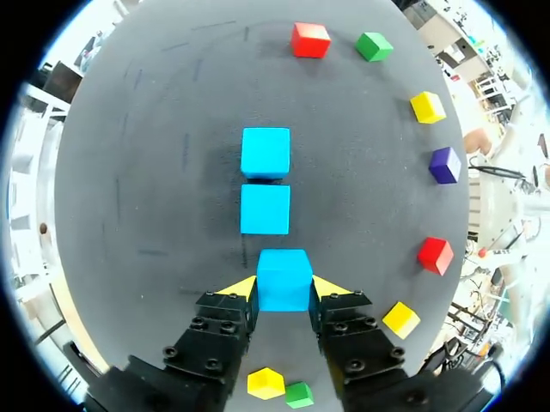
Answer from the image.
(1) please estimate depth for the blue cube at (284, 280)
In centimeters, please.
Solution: around 9.5 cm
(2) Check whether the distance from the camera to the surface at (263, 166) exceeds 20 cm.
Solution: no
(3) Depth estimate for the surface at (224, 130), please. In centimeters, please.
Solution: around 13.3 cm
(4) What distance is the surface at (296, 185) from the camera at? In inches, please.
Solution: around 5.5 in
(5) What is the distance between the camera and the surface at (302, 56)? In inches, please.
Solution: around 5.2 in
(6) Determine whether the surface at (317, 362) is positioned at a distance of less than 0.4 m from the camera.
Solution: yes
